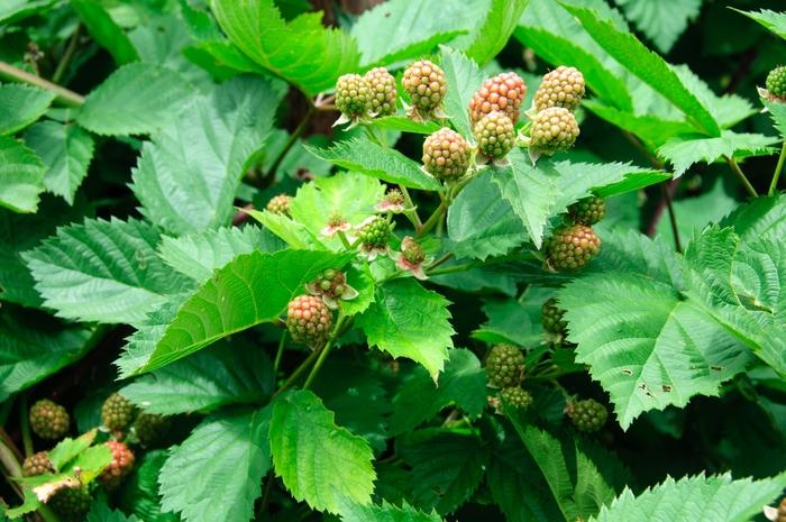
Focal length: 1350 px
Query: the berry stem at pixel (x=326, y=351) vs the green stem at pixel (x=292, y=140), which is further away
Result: the green stem
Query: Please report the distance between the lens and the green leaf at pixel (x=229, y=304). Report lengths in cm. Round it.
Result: 46 centimeters
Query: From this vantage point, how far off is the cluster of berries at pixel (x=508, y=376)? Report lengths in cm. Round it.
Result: 51 centimeters
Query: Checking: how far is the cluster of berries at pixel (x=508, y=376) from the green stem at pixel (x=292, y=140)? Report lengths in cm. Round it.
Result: 16 centimeters
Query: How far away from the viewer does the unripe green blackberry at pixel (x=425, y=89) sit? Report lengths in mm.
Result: 464 millimeters
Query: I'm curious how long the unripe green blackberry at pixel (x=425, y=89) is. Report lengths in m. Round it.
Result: 0.02 meters
